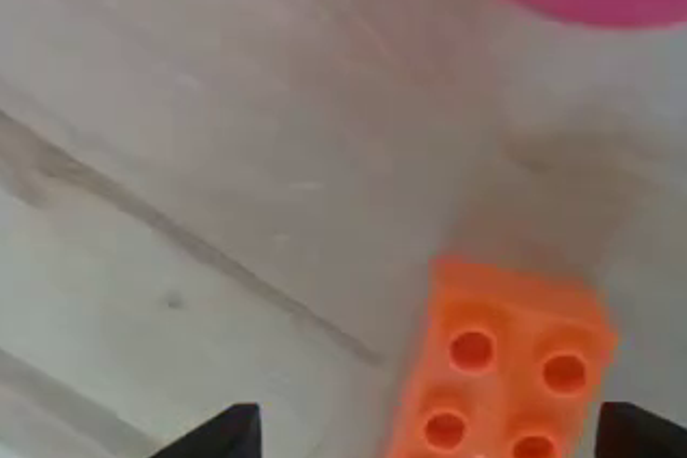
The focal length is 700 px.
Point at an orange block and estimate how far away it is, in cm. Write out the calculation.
Position in the image: (489, 456)
Edges: (398, 407), (570, 452)
Span in pixels = √((570 - 398)² + (452 - 407)²) = 178 px
Actual span ≈ 3.1 cm
Distance from the camera = focal length × actual span / span in pixels = 700 × 3.1 / 178 = 12.2 cm
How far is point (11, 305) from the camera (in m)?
0.147
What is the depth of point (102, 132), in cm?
13.0
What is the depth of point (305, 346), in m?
0.142
